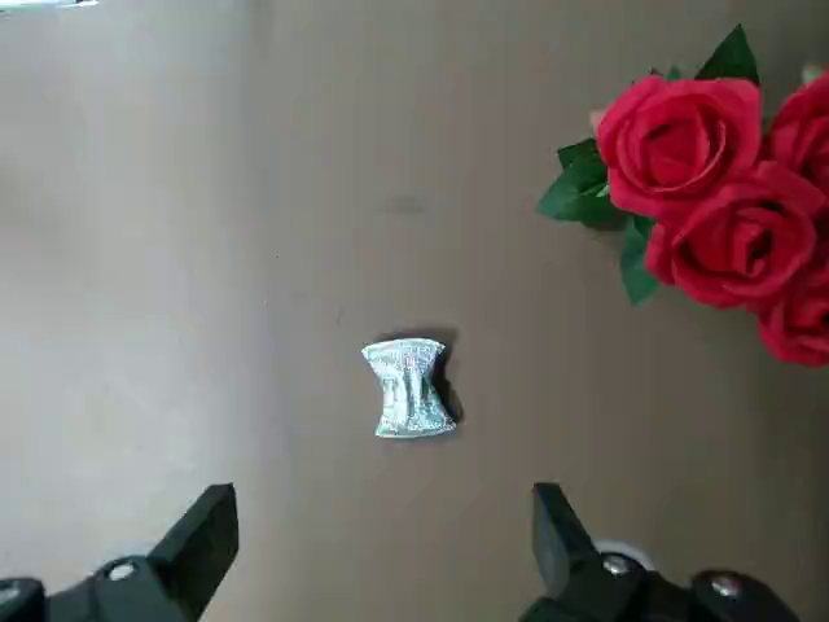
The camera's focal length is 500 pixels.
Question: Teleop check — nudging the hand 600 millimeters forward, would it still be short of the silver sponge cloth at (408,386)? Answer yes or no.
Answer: No

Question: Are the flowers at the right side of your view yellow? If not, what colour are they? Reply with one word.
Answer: Red

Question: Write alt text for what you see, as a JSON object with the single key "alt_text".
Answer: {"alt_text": "A small shiny silver item pinched in the middle lies on a plain greyish-brown surface, with red roses at the upper right and two black gripper fingers at the bottom."}

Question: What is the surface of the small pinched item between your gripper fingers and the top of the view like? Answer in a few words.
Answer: Shiny, silvery and sparkly

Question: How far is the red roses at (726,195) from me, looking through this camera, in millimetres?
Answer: 216 millimeters

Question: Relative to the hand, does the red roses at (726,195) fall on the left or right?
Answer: Right

